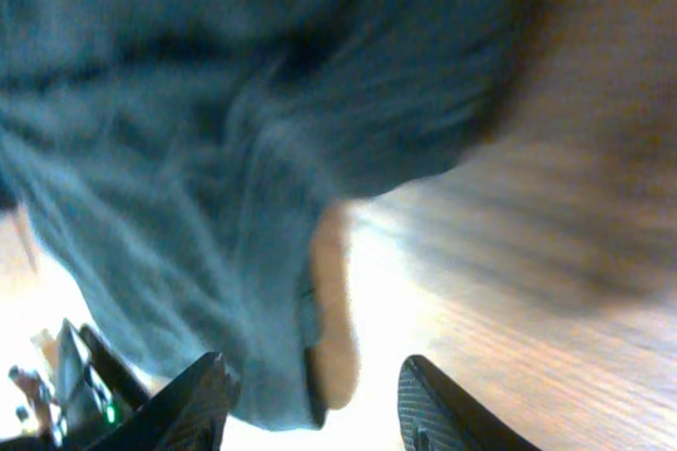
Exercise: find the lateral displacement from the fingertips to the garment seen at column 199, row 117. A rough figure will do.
Left by 42 mm
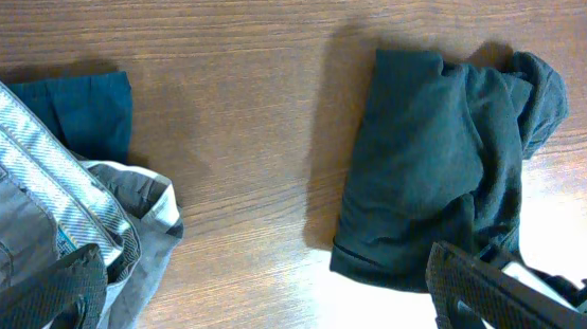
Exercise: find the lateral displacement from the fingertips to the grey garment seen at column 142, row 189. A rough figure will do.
Left by 107 mm
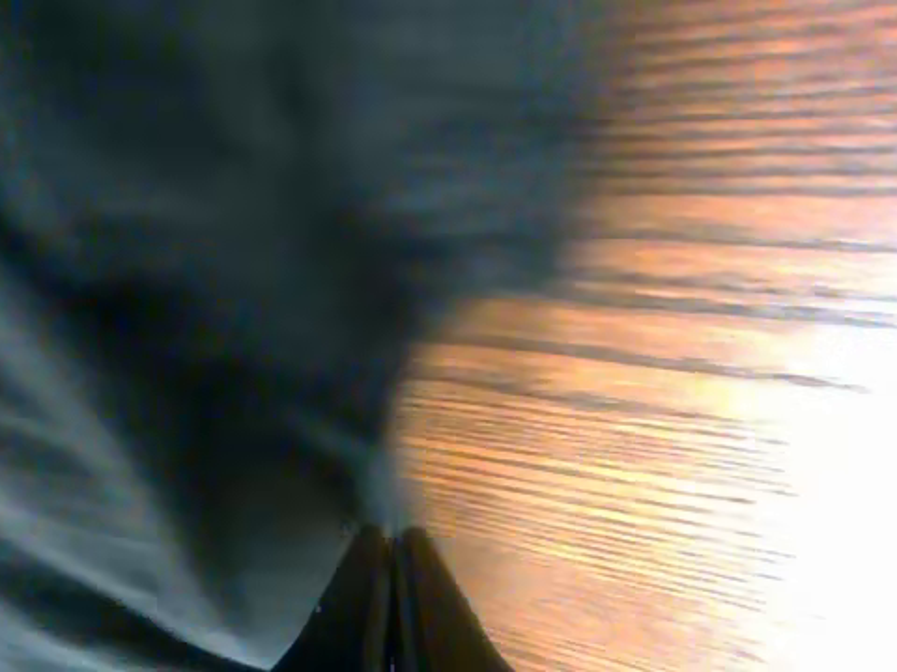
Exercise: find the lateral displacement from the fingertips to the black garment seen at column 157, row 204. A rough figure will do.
Left by 45 mm
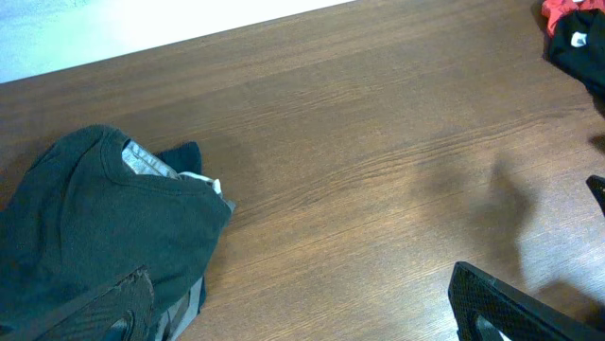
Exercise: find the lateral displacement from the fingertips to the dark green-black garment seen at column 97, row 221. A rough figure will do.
Left by 238 mm
